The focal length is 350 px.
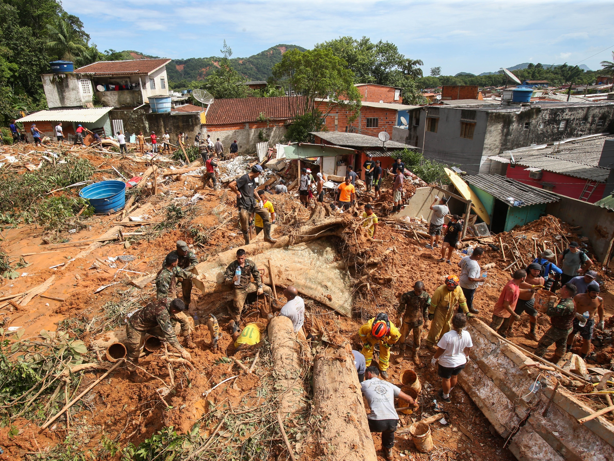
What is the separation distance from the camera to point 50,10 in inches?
1265

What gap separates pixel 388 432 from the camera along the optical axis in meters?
4.00

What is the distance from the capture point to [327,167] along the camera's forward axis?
15.4 m

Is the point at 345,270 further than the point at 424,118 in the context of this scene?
No

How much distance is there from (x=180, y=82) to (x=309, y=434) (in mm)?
87017

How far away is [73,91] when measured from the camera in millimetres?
23578

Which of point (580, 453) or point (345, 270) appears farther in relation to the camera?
point (345, 270)

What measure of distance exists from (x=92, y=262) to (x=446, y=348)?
8.11m

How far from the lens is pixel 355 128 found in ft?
81.6

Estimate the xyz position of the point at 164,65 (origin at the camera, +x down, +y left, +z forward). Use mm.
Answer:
(-12794, 11048, 26828)

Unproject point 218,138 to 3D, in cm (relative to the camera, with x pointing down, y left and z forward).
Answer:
(-608, 585, 2286)

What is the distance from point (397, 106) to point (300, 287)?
22268 mm

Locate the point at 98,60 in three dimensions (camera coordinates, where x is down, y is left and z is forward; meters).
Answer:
(-16.08, 19.77, 32.88)

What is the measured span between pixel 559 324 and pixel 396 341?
8.56ft

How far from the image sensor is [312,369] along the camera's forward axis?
168 inches

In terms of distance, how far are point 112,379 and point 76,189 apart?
971 cm

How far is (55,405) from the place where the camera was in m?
4.41

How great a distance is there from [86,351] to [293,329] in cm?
300

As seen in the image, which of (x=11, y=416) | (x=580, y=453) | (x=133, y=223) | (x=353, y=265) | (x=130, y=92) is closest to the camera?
(x=580, y=453)

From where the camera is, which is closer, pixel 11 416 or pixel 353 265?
pixel 11 416

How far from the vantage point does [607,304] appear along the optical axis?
813 cm

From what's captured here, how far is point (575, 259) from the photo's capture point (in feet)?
24.8

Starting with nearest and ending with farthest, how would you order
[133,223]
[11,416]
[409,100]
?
[11,416], [133,223], [409,100]
